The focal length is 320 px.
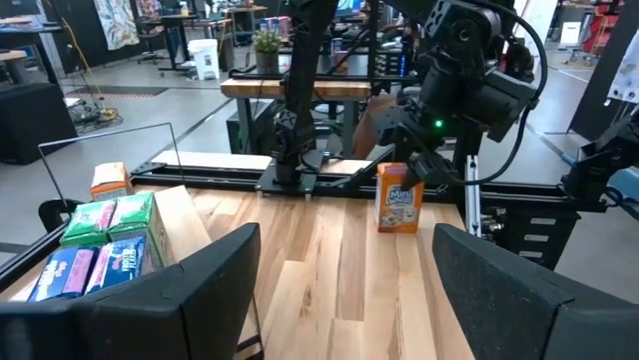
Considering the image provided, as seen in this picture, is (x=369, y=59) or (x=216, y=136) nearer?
(x=369, y=59)

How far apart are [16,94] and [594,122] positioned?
5.385m

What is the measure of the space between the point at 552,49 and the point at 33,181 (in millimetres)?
7509

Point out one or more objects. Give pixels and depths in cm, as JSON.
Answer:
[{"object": "loose orange box", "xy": [397, 196], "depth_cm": 56.7}]

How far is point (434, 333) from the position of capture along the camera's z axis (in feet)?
1.374

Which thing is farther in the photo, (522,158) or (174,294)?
(522,158)

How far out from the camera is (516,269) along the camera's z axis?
0.237ft

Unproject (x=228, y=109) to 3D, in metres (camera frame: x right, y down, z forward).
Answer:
(-1.187, -0.927, 4.101)

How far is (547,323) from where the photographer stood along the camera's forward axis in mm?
60

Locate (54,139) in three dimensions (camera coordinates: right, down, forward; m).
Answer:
(-2.622, -0.422, 3.136)

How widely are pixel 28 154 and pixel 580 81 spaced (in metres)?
7.145

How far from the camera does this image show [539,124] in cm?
351.7

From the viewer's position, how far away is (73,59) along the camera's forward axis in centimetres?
435.0

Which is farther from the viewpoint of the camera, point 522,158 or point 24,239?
point 522,158

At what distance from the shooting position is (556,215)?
0.653 m

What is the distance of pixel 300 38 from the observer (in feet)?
1.787

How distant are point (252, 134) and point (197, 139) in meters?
1.598

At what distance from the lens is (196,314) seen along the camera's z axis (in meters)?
0.063
